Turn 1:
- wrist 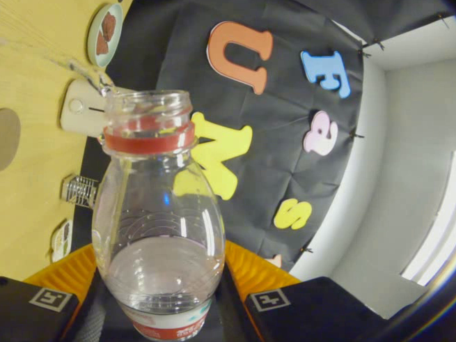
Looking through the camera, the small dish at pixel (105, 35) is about 43.1 centimetres away.
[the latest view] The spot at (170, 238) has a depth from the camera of 8.4 centimetres.
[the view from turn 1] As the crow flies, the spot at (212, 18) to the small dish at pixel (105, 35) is 51.6 centimetres.
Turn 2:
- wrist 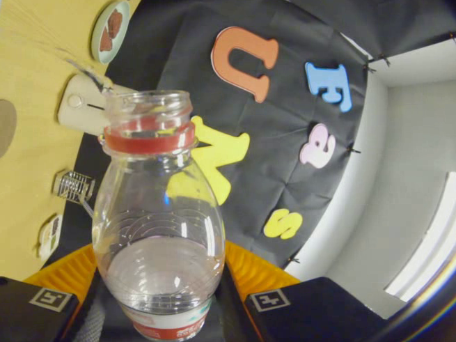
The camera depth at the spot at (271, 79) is 93.9 centimetres.
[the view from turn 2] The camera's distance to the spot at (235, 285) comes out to 9.7 centimetres.
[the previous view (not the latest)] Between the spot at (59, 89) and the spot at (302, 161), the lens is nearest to the spot at (59, 89).
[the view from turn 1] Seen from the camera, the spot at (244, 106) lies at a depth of 91.7 centimetres.
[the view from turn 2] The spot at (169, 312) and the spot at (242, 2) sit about 113.7 centimetres from each other.
